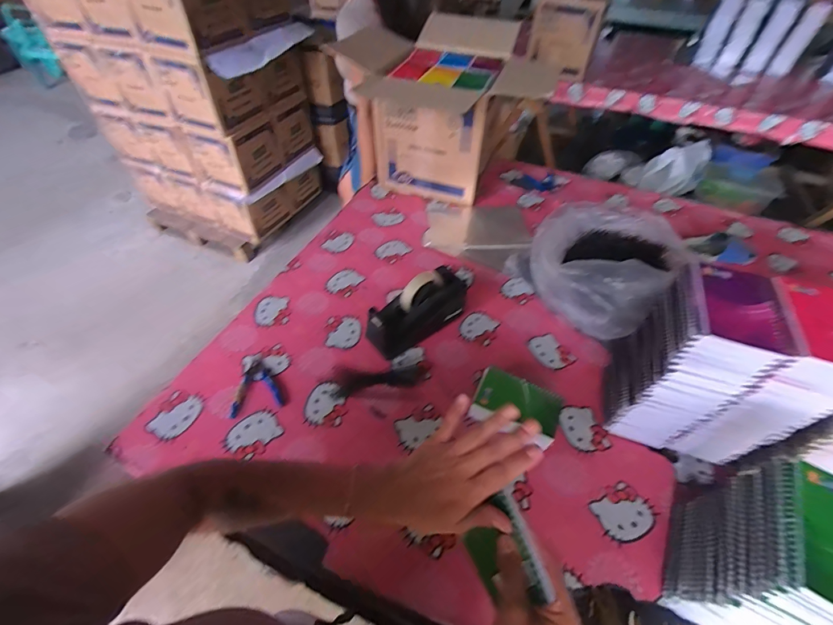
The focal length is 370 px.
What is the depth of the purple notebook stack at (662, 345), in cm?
55.9
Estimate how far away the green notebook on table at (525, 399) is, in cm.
61.2
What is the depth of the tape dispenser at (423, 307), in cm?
72.7
